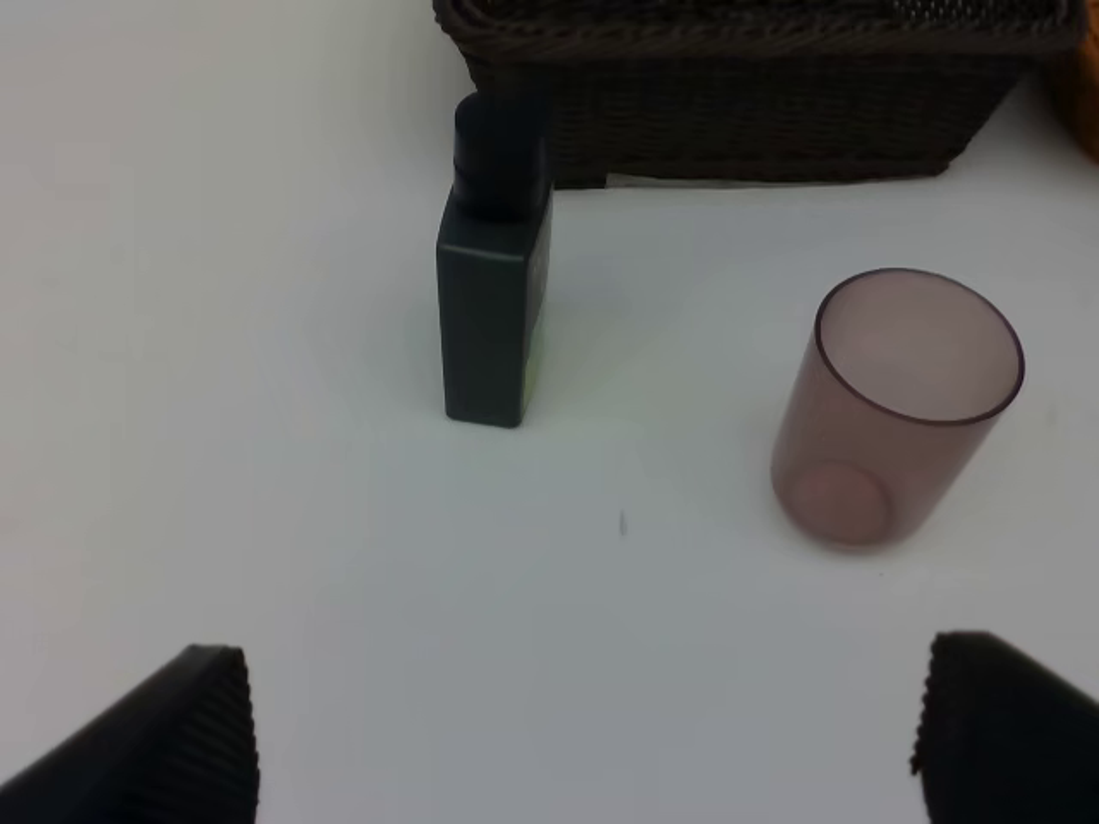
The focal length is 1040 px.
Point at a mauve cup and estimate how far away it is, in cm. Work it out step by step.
Location: (914, 368)
Endpoints: (793, 520), (964, 287)
Size in pixels = √((964 − 793)² + (520 − 287)²) = 289 px
Actual size ≈ 10.7 cm
Distance = focal length × actual size ÷ size in pixels = 1040 × 10.7 ÷ 289 = 38.5 cm
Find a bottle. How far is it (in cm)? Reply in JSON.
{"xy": [493, 232], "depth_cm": 36.8}
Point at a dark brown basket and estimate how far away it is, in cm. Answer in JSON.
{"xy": [689, 90], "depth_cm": 48.7}
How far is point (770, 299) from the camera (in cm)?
50.3
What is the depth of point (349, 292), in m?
0.499
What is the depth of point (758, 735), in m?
0.366
